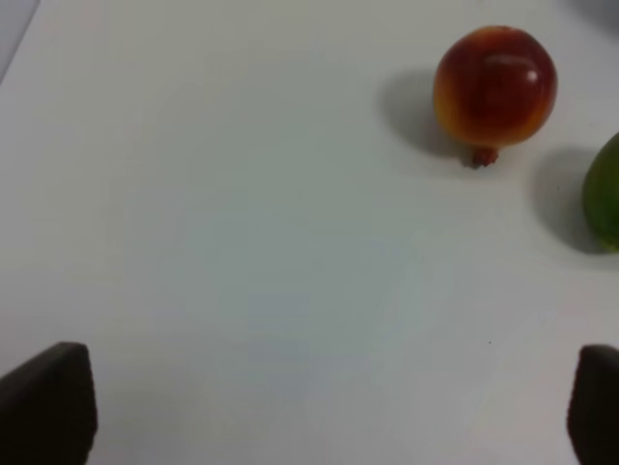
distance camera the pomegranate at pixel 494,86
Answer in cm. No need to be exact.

37 cm from the camera.

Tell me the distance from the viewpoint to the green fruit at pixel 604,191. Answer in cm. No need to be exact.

The camera is 36 cm from the green fruit at pixel 604,191.

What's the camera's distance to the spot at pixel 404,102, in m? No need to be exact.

About 0.45 m from the camera.

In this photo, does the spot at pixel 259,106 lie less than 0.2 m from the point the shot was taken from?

no

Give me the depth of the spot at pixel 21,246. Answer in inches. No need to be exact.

15 in from the camera.

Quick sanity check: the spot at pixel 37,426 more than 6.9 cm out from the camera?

yes

